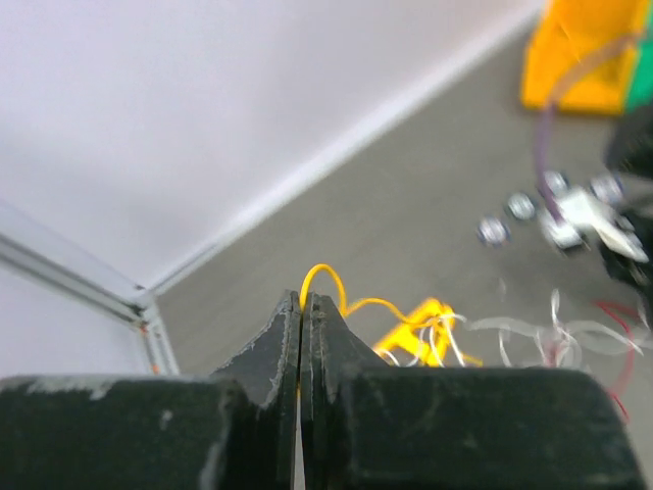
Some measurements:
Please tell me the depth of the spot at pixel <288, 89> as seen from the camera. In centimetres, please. The camera is separated from the spot at pixel <288, 89> by 63.3 centimetres.
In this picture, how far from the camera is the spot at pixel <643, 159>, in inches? In this image, the depth of the spot at pixel <643, 159> is roughly 12.8 inches.
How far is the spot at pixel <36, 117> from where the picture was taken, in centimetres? From where the picture was taken, the spot at pixel <36, 117> is about 49.4 centimetres away.
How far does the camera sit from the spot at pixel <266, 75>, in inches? The spot at pixel <266, 75> lies at roughly 23.7 inches from the camera.
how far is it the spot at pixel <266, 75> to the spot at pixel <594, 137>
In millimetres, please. The spot at pixel <594, 137> lies at a distance from the spot at pixel <266, 75> of about 449 millimetres.
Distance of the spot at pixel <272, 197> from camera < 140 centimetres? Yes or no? Yes
